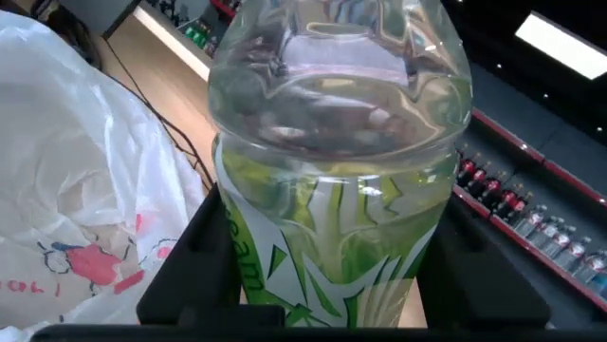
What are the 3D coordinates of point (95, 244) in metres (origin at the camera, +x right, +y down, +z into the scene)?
(-0.193, 0.068, 0.286)

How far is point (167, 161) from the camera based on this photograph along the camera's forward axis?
0.934 ft

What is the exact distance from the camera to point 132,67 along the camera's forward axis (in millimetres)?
702

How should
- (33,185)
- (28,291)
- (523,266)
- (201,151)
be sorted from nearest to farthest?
(28,291) < (33,185) < (201,151) < (523,266)

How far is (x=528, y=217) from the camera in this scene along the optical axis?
156.5cm

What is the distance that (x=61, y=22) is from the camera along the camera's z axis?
0.713 meters

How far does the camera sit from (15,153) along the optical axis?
259 mm

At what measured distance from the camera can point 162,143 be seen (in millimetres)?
294

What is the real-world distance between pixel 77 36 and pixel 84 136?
0.615 meters

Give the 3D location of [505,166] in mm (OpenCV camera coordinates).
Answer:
(1134, -26, 1691)

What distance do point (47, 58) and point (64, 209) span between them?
13.9cm

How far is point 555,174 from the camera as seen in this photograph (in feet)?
5.182

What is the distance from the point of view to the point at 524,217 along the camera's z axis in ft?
5.215

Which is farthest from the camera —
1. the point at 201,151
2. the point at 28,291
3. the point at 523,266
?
the point at 523,266

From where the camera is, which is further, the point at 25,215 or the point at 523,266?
the point at 523,266

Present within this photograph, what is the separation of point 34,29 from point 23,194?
0.143 metres

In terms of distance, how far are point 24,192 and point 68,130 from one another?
0.227ft

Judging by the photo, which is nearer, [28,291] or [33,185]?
[28,291]

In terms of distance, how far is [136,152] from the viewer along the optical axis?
11.32 inches

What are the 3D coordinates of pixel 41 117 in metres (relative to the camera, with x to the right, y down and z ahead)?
(-0.218, -0.045, 0.256)

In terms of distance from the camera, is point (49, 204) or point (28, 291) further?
point (49, 204)

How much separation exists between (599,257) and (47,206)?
2.096 m

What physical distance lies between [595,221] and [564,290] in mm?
400
